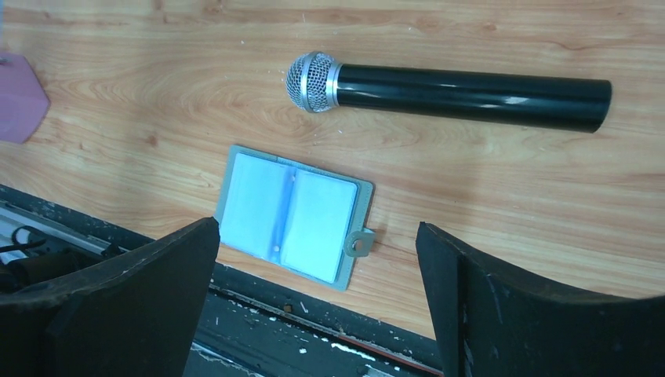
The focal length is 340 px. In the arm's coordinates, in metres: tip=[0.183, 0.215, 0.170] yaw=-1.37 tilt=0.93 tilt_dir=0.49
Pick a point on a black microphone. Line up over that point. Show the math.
Black microphone: pixel (553, 102)
Going straight down, the gripper lands at: (389, 206)
Gap right in the image: about 0.117 m
Gap up in the image: about 0.073 m
Image right, in the arm's axes = (cos(yaw), sin(yaw)) = (cos(-1.37), sin(-1.37)) = (0.199, -0.980)
Image up, in the arm's axes = (-sin(yaw), cos(yaw)) = (0.980, 0.199)
Move = gap right * image right + gap up * image up = 0.117 * (0.199, -0.980) + 0.073 * (0.980, 0.199) = (0.095, -0.100) m
Goal = tip + move = (0.183, 0.215) + (0.095, -0.100) = (0.278, 0.115) m
Distance to move = sqrt(0.095^2 + (-0.100)^2) = 0.138 m
Already lined up (within 0.02 m)? 0.138 >= 0.02, so no
